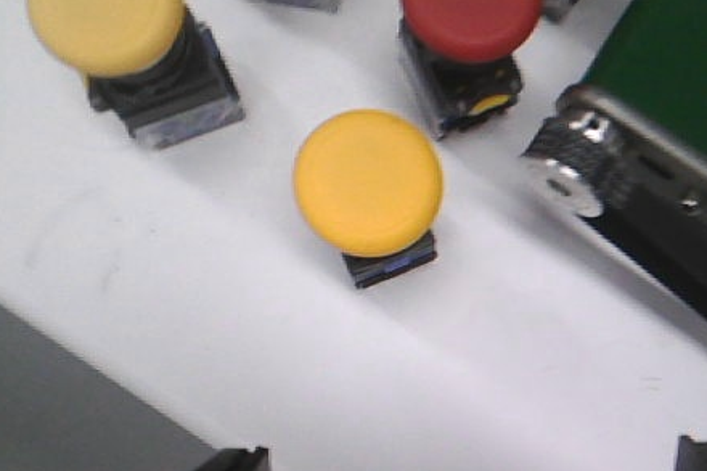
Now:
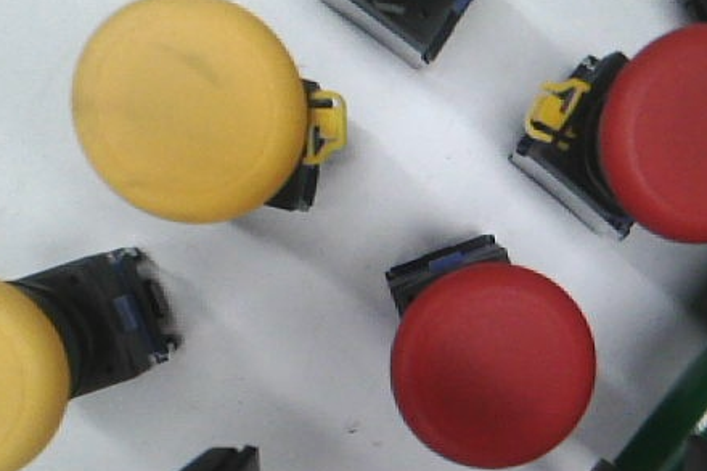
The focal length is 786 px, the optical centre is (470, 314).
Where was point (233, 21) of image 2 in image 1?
out of view
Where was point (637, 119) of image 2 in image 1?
out of view
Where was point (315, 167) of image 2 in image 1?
out of view
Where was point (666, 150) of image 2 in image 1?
out of view
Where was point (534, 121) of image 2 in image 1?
out of view
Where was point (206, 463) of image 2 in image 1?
on the gripper
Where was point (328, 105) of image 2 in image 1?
out of view
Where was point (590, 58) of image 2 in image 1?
out of view
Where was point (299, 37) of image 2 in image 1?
out of view
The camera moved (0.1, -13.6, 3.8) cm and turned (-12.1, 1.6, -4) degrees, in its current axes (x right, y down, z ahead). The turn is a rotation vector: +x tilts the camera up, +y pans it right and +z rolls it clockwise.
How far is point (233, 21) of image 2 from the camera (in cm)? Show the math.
Match in image 1: out of view, so can't triangulate
Depth ~ 13.1 cm
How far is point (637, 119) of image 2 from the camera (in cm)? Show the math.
Match in image 1: out of view, so can't triangulate
Depth ~ 13.9 cm
